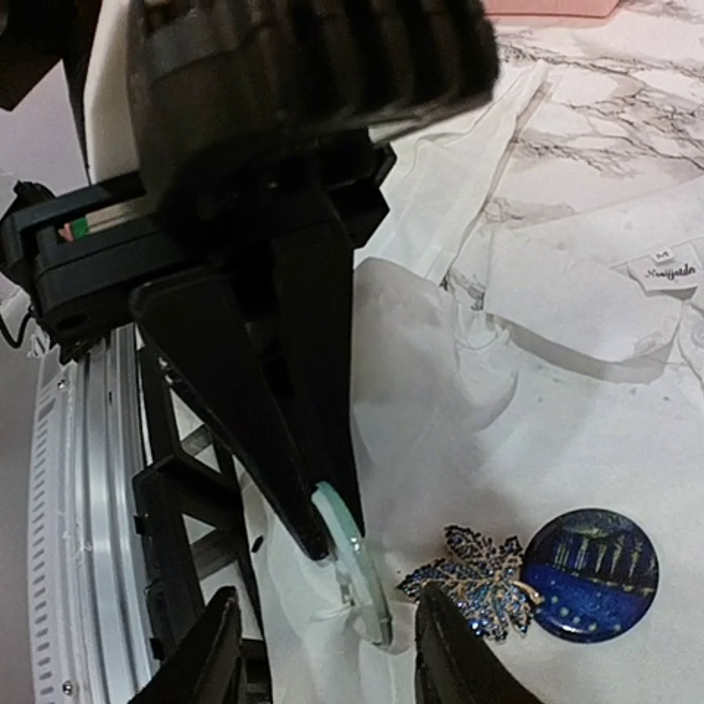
Starting at the dark blue round badge in the picture, which horizontal direction leads away from the sparkly blue flower-shaped brooch, right or left?
1. left
2. right
Answer: 2
Does the dark blue round badge lie within pixel columns 0 to width / 2?
1. no
2. yes
Answer: 1
To centre the sparkly blue flower-shaped brooch in the photo, should the sparkly blue flower-shaped brooch be slid right or left, as seen from the camera?
1. left
2. right
Answer: 1
